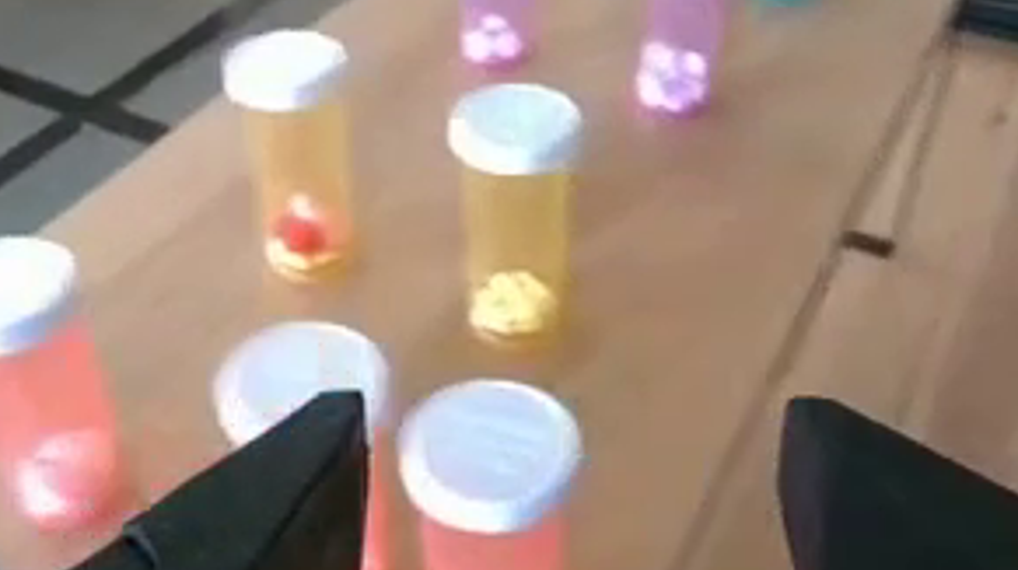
### If something is placed just left of the yellow bottle @ (281, 68) in the picture, is it on the side of the yellow bottle @ (281, 68) that faces the pink translucent medicine bottle @ (491, 435)?
No

### Suppose I flip the picture like a mirror. Where does the pink translucent medicine bottle @ (491, 435) land relative to the yellow bottle @ (281, 68): right or left?
Left

### If someone said the pink translucent medicine bottle @ (491, 435) is nearer the camera than the yellow bottle @ (281, 68), would they be right or wrong?
Right

